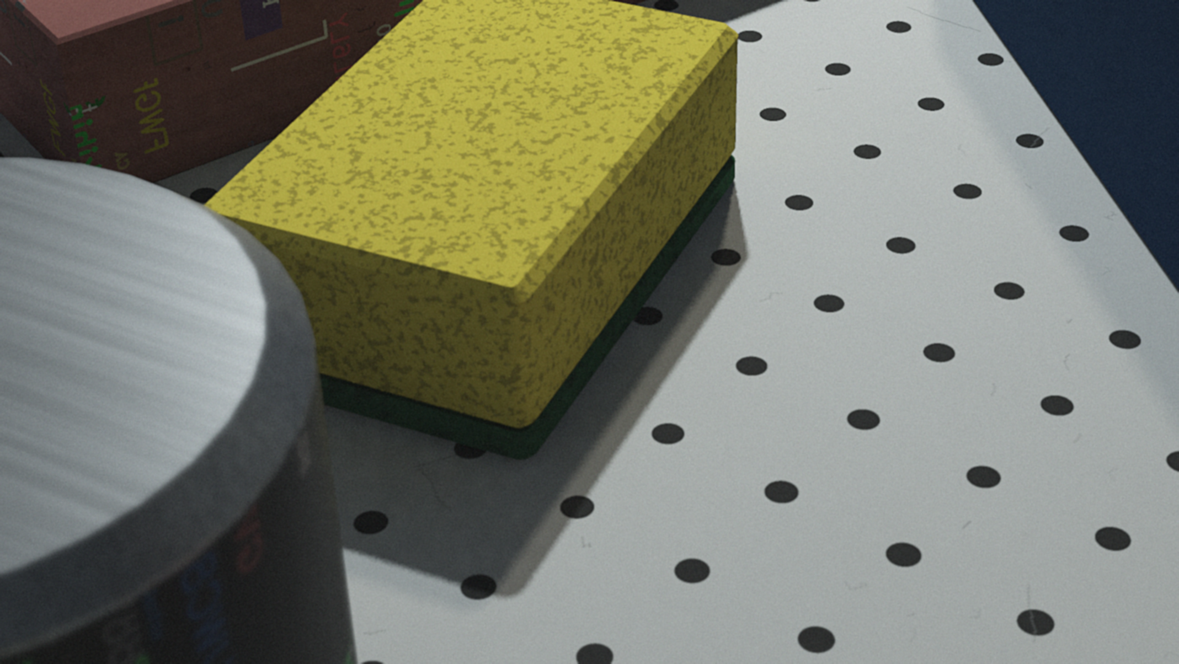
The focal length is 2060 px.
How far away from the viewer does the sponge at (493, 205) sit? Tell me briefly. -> I'd say 13.3 in.
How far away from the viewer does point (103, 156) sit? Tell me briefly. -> I'd say 15.7 in.
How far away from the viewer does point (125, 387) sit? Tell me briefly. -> I'd say 7.1 in.
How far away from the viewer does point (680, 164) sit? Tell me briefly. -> I'd say 14.6 in.
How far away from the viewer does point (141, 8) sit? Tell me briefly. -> I'd say 15.4 in.
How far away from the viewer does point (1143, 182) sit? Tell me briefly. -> I'd say 15.0 in.
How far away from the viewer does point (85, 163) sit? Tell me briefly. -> 15.6 in, roughly.
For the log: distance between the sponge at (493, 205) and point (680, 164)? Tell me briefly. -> Around 1.9 in.
